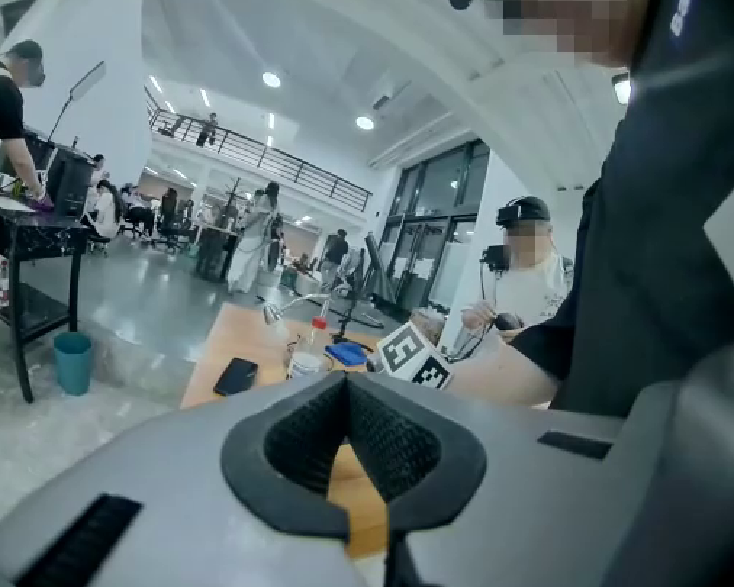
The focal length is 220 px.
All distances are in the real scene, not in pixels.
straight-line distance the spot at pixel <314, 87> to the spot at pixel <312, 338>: 5.85 metres.
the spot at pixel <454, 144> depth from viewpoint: 4.16 metres.
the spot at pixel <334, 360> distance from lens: 0.85 metres.
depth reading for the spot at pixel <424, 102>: 3.50 metres.
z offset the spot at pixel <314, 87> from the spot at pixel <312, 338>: 3.18 metres.
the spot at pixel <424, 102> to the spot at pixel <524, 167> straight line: 3.18 metres.
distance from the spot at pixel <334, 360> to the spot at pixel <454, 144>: 5.35 metres.
